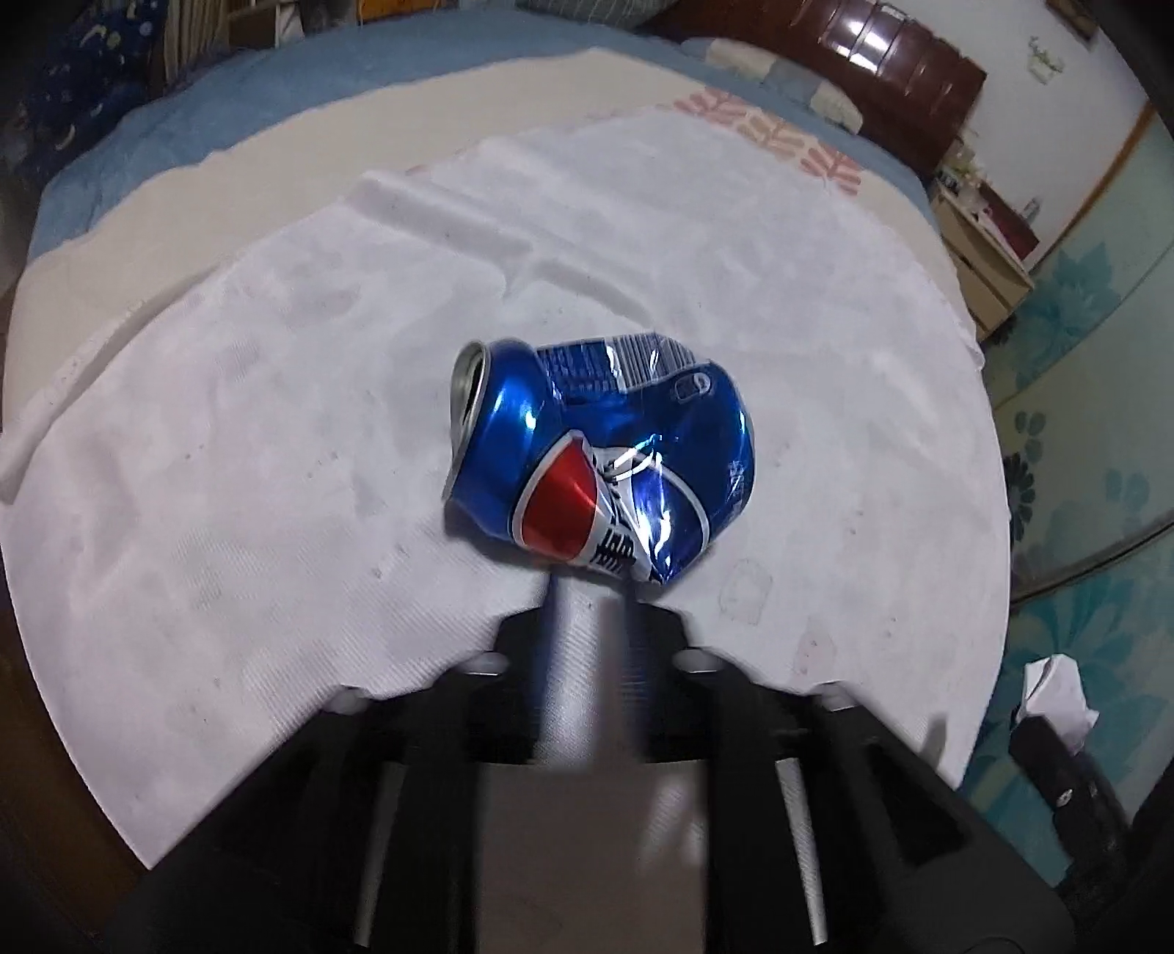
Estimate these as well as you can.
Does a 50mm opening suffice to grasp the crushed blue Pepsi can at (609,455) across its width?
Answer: no
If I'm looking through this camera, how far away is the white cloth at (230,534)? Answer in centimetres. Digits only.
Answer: 12.4
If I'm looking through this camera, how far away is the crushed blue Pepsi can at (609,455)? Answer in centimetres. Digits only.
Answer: 13.2
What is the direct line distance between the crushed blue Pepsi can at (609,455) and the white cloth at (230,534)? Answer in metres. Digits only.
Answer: 0.137
